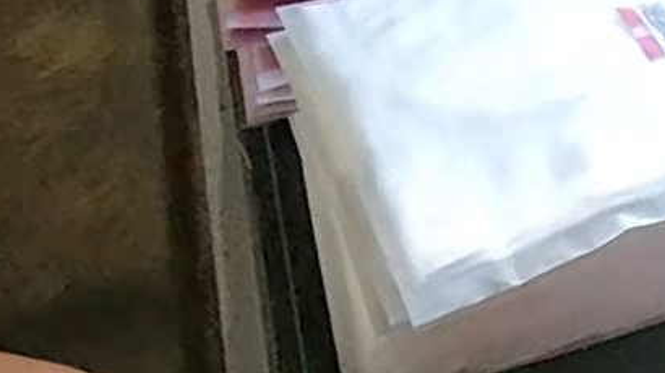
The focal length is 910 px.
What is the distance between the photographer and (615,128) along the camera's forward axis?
52.3cm

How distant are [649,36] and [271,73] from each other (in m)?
0.29

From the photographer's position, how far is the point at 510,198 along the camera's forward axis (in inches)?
20.20

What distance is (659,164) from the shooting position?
0.51m

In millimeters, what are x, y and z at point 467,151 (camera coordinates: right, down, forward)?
(79, -20, 528)

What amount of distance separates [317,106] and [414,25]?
0.08 m

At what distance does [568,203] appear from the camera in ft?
1.67

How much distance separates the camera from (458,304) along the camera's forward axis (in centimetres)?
49.6

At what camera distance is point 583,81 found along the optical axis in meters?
0.54

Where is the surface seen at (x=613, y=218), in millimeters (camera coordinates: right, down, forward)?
(159, 19, 502)

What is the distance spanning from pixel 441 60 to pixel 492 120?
0.05 m

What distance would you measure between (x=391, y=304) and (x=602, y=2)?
0.24m

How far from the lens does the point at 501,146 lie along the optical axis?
52.7 centimetres

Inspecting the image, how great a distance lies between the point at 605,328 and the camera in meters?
0.62

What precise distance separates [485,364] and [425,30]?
0.22m

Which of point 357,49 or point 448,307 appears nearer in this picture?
point 448,307

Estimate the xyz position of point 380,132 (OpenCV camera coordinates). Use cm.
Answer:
(2.9, -3.2, 54.3)

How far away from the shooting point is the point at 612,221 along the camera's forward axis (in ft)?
1.65

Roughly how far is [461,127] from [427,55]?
58mm
